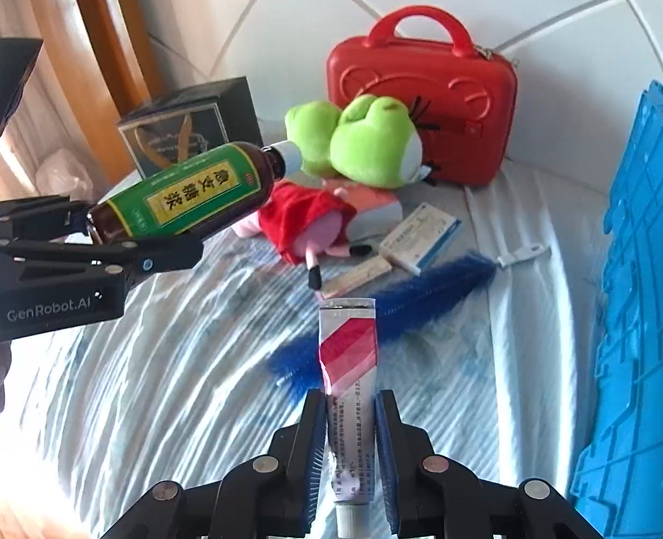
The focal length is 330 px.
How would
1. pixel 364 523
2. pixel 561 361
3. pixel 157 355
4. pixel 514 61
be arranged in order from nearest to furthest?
pixel 364 523 < pixel 561 361 < pixel 157 355 < pixel 514 61

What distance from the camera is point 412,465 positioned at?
72mm

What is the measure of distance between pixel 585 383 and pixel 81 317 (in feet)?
1.500

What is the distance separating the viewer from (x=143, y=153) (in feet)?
2.007

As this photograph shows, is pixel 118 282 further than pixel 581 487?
No

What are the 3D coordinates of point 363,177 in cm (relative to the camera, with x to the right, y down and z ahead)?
(4.3, -12.7, 44.8)

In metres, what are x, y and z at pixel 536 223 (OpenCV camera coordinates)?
(0.325, -0.083, 0.460)

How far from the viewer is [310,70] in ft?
2.122

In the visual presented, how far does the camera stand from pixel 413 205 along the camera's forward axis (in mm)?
520

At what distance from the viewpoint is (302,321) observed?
40.9 cm

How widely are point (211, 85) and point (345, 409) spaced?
2.132 feet

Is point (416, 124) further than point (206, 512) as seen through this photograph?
Yes

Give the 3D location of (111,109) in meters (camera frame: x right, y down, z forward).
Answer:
(-0.642, -0.491, 0.737)

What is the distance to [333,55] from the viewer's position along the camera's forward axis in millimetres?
451

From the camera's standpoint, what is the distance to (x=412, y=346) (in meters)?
0.370

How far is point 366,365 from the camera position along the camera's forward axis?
0.408 ft

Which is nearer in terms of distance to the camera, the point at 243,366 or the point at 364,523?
the point at 364,523

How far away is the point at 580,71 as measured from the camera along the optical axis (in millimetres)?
388

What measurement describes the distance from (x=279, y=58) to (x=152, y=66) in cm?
37.2

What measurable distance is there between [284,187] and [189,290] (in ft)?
0.666

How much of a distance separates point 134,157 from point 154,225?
2.090ft

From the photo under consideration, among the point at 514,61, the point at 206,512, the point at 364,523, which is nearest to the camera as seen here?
the point at 206,512

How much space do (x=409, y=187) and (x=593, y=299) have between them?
35.0cm
